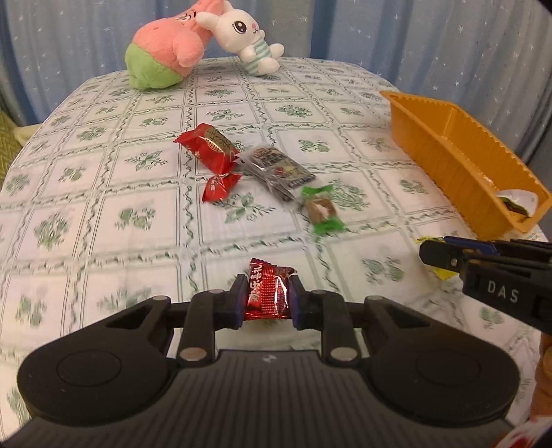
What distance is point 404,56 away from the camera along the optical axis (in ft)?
2.12

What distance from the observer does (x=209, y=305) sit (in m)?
0.09

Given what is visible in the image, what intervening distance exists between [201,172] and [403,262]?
8.23 inches

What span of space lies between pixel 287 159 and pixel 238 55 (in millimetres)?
312

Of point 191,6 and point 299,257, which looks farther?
point 191,6

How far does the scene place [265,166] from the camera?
0.23 metres

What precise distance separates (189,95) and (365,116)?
0.940ft

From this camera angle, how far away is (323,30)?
2.031 feet

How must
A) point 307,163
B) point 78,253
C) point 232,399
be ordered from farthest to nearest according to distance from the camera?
point 307,163 → point 78,253 → point 232,399

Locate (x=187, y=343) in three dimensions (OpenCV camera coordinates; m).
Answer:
(-0.023, 0.035, 0.064)

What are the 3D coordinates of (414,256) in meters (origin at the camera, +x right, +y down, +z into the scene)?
(0.130, 0.034, 0.204)

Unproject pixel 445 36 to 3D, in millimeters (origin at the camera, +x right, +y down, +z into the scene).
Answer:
(583, -601, 534)

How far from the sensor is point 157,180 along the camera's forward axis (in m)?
0.24

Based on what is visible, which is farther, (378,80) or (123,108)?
(378,80)

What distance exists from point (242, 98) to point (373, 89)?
0.30 m

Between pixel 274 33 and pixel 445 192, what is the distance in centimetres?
61.0

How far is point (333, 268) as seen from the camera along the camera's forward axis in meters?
0.19

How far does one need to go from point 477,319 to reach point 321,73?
0.56 m

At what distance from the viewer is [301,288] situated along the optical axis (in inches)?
4.59

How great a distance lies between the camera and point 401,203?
0.25 meters

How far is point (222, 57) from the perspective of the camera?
1.938 ft

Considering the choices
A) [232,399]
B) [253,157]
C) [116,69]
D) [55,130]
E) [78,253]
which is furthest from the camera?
[116,69]

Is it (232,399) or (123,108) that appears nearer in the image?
(232,399)
